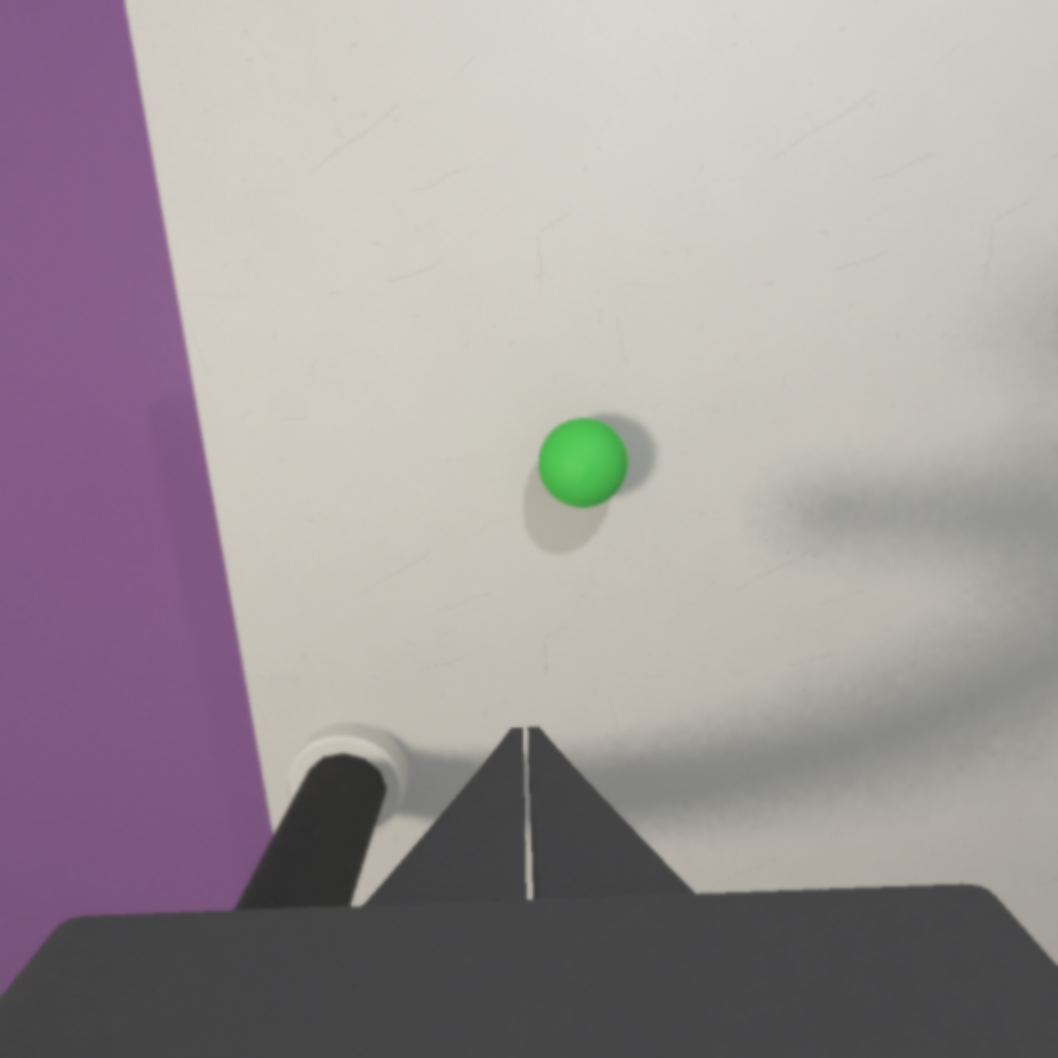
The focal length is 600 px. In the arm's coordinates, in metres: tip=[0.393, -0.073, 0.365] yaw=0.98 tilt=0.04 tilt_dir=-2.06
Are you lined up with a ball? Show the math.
Ball: pixel (582, 463)
Going straight down, the gripper lands at: (534, 487)
Offset right in the picture ≈ 0.029 m
Offset up in the picture ≈ 0.027 m
Picture right, in the arm's axes = (cos(yaw), sin(yaw)) = (cos(0.98), sin(0.98)) = (0.557, 0.830)
Picture up, in the arm's axes = (-sin(yaw), cos(yaw)) = (-0.830, 0.557)
Move = offset right × picture right + offset up × picture up = 0.029 × (0.557, 0.830) + 0.027 × (-0.830, 0.557) = (-0.006, 0.039) m
Goal = tip + move = (0.393, -0.073) + (-0.006, 0.039) = (0.387, -0.034) m
Distance to move = √((-0.006)² + 0.039²) = 0.039 m
Lined up (within 0.02 m)? 0.039 ≥ 0.02, so no
